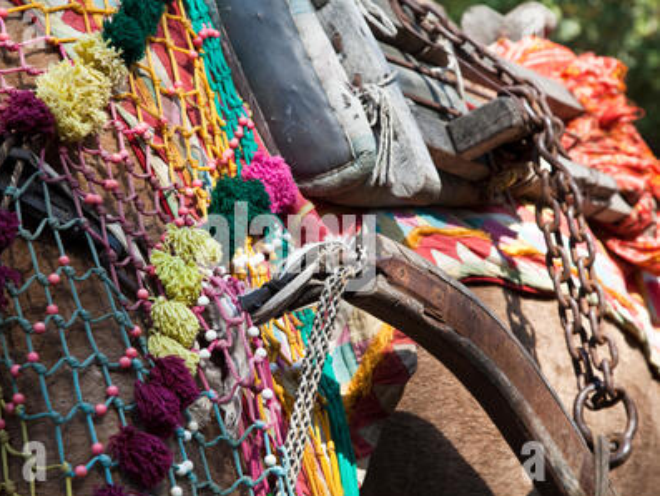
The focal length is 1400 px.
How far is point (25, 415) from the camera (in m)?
1.04
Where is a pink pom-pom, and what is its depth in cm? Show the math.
Pixel: (273, 180)
Edges: (255, 153), (293, 205)
Size in the image = sqrt((293 - 255)**2 + (205 - 153)**2) = 64 px
Real size ~ 5.9 cm
Distance from the camera = focal length * real size / size in the image = 1400 * 5.9 / 64 = 129.1 cm
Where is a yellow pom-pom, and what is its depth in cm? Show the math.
Pixel: (75, 99)
Edges: (60, 62), (90, 133)
Size in the image = sqrt((90 - 60)**2 + (133 - 62)**2) = 77 px
Real size ~ 6.1 cm
Distance from the camera = focal length * real size / size in the image = 1400 * 6.1 / 77 = 110.9 cm
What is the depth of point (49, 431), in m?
1.05
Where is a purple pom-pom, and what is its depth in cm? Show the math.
Pixel: (140, 456)
Edges: (117, 433), (163, 475)
Size in the image = sqrt((163 - 117)**2 + (475 - 433)**2) = 62 px
Real size ~ 4.7 cm
Distance from the camera = focal length * real size / size in the image = 1400 * 4.7 / 62 = 106.1 cm
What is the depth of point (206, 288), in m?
1.14
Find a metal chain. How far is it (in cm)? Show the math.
Pixel: (318, 357)
Edges: (288, 483), (341, 247)
Size in the image = sqrt((341 - 288)**2 + (483 - 247)**2) = 242 px
Real size ~ 19.9 cm
Distance from the camera = focal length * real size / size in the image = 1400 * 19.9 / 242 = 115.1 cm
